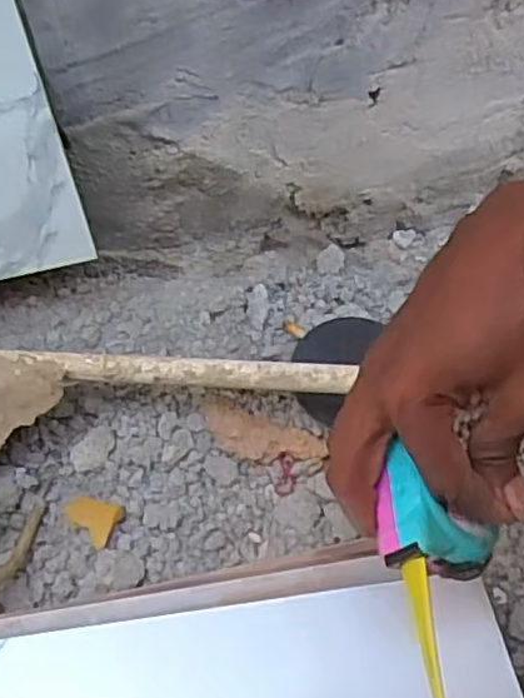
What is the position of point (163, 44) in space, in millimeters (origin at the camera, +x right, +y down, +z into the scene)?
(-61, -188, 470)

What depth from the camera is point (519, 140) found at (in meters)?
0.592

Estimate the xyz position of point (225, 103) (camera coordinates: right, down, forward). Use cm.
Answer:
(-2.5, -16.5, 51.2)

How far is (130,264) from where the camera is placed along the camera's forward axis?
625 millimetres

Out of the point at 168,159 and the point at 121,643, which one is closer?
the point at 121,643

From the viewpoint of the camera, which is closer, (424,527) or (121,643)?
(424,527)

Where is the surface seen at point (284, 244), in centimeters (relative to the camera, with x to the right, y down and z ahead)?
(1.8, -8.6, 63.4)

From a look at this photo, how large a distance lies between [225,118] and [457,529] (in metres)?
0.315

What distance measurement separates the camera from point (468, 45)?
0.512 metres

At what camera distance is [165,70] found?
0.484m

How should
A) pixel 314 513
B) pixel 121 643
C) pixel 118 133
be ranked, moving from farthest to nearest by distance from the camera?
pixel 314 513
pixel 118 133
pixel 121 643

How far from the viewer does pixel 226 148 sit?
0.541 metres

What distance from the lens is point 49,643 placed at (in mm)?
420

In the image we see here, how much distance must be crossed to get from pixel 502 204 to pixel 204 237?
31.3 centimetres

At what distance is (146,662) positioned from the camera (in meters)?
0.428

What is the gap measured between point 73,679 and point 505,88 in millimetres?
478

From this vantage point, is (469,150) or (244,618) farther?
(469,150)

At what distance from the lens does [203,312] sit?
0.627 m

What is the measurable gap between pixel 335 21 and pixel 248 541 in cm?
36.0

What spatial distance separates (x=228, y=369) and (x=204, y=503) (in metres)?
0.112

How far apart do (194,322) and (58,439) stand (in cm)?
14.4

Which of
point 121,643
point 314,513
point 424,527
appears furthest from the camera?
point 314,513

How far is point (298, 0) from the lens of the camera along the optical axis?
463 mm
